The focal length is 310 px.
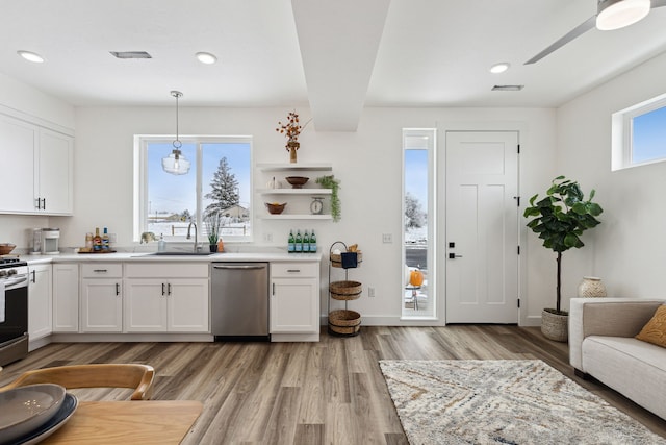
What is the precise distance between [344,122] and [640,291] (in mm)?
3333

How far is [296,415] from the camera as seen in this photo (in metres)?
2.14

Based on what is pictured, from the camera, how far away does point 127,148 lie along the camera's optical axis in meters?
3.97

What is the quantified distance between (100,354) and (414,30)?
4127 mm

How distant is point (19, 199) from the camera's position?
128 inches

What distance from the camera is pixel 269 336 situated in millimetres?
3447

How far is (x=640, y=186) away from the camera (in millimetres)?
2881

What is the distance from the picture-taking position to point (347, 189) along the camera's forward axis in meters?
3.98

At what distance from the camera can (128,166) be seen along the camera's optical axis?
397 centimetres

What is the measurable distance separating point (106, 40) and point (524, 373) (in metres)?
4.44

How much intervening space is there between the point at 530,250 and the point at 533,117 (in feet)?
5.59

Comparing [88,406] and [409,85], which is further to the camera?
[409,85]

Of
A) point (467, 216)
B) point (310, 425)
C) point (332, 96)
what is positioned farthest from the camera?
point (467, 216)

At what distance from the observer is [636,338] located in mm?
2408

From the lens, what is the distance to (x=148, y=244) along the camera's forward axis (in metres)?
3.96

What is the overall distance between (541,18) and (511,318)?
331 cm

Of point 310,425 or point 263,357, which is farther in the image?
point 263,357

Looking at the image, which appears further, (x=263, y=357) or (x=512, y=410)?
(x=263, y=357)

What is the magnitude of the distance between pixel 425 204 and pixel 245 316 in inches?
104

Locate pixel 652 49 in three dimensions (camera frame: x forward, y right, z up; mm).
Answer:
(2646, 2729, 1473)

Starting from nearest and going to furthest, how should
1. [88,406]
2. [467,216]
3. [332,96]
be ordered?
[88,406], [332,96], [467,216]

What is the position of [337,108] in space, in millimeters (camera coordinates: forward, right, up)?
(3182, 48, 1163)

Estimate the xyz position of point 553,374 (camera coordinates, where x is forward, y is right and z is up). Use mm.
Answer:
(2660, 1887, -1303)
